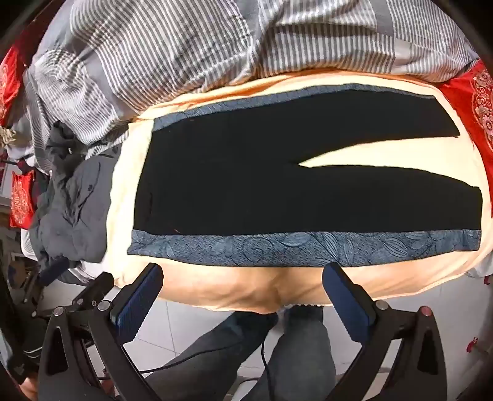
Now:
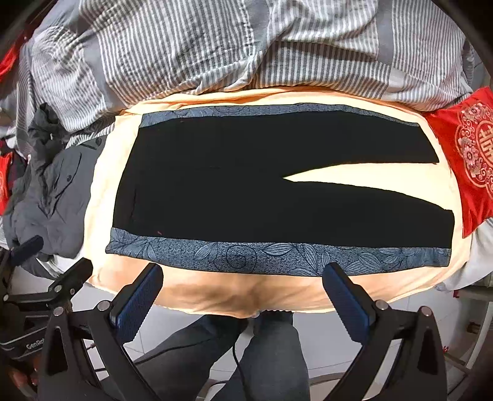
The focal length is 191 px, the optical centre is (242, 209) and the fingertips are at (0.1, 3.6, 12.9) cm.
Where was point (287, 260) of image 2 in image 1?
[306, 251]
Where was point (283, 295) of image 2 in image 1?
[305, 288]
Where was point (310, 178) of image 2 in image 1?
[326, 162]
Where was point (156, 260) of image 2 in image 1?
[174, 257]
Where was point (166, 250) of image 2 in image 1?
[184, 248]
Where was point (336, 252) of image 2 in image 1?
[359, 239]
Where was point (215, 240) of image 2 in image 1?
[230, 235]
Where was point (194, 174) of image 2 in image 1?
[207, 170]
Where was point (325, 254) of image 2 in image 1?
[347, 242]
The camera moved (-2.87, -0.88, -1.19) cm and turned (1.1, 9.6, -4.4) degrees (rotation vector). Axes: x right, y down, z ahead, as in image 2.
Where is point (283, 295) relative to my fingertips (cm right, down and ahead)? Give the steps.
In image 1: (305, 288)
Lens distortion: too large to triangulate
Depth ≈ 33.0 cm
Right of the camera ≈ 7.7 cm
Down from the camera ≈ 16.1 cm
Offset = (right, down, depth) − fingertips = (7.7, 16.1, 33.0) − (0.1, 3.6, 12.9) = (7.6, 12.5, 20.1) cm
Between the fingers? no
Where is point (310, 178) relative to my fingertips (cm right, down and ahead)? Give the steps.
In image 1: (326, 162)
Lens distortion: too large to triangulate
Depth ≈ 33.9 cm
Right of the camera ≈ 12.6 cm
Down from the camera ≈ -5.8 cm
Offset = (right, down, depth) − fingertips = (12.6, -5.8, 33.9) − (0.1, 3.6, 12.9) = (12.5, -9.4, 21.0) cm
Between the fingers? no
